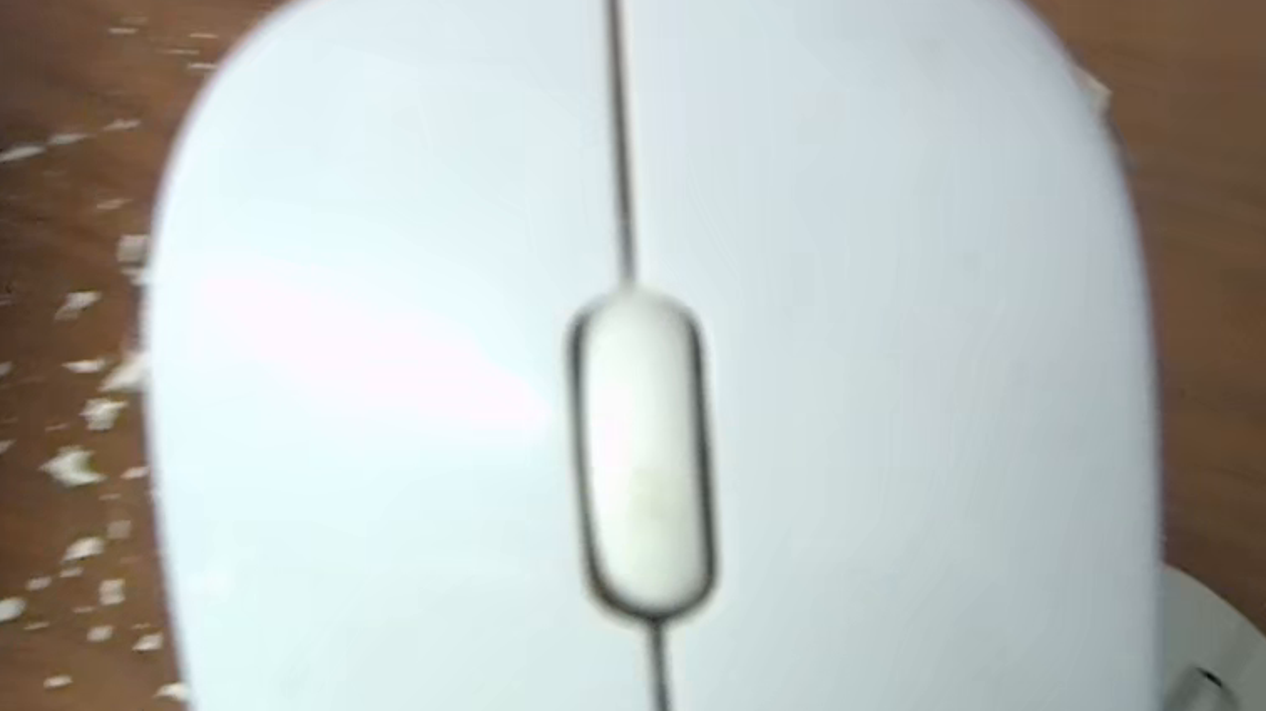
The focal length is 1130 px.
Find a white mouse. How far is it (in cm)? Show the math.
Location: (658, 338)
Edge pixels: (175, 620), (1156, 584)
Apparent size = sqrt((1156 - 175)^2 + (620 - 584)^2) = 982 px
Real size: about 5.6 cm
Depth = focal length * real size / apparent size = 1130 * 5.6 / 982 = 6.4 cm
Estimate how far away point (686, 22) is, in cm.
6.4
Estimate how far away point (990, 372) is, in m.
0.062
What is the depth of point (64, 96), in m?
0.328
